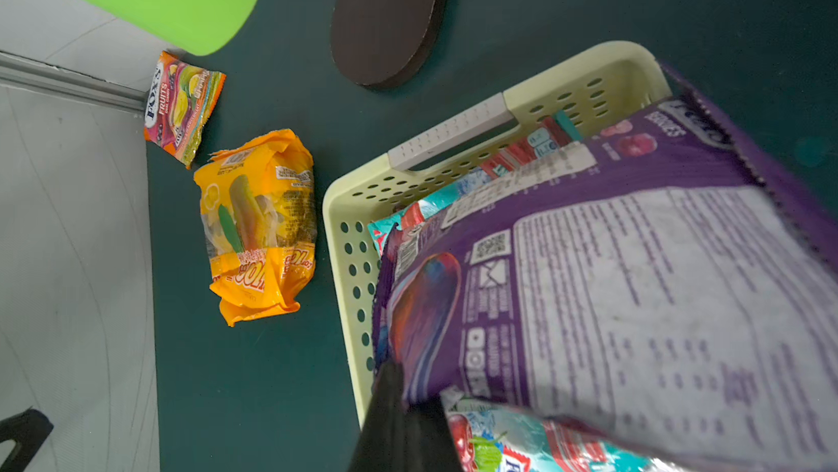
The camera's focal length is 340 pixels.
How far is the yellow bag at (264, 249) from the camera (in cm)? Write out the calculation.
True size ≈ 16.5 cm
Edges: (249, 141), (274, 314)
Size in the image = √((274 − 249)² + (314 − 141)²) = 175 px
Depth = focal length × true size / size in the image = 340 × 16.5 / 175 = 32.1 cm
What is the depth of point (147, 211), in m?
0.60
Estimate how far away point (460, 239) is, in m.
0.11
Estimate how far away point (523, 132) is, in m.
0.20
